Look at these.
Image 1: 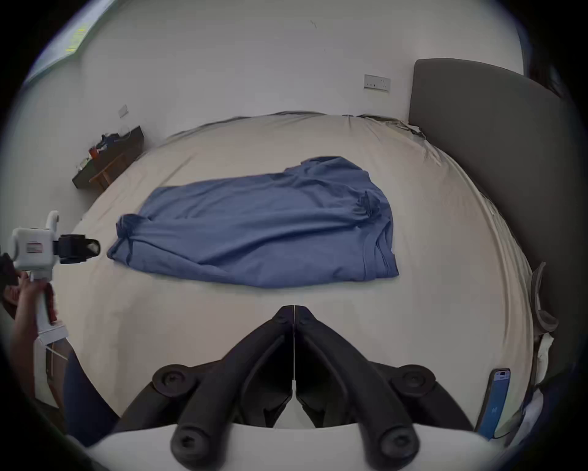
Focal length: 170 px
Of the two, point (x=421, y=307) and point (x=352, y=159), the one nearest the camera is point (x=421, y=307).
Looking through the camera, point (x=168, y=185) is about 48 centimeters away.
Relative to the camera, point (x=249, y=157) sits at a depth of 54 centimeters.
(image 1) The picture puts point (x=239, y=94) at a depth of 91 centimeters.
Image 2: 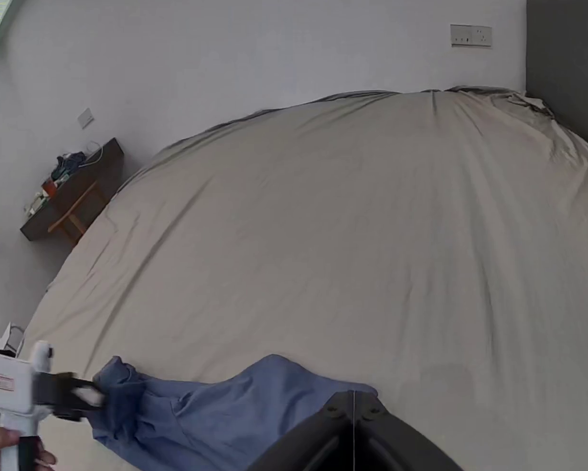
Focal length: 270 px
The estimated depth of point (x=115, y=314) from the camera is 52 centimeters.
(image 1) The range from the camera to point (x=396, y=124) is 85 centimeters.
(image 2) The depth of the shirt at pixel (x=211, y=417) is 27 centimeters.
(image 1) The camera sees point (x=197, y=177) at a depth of 49 centimeters.
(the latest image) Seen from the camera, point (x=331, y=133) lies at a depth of 81 centimeters.
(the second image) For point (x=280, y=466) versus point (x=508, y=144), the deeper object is point (x=508, y=144).
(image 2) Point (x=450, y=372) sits 23 centimeters from the camera.
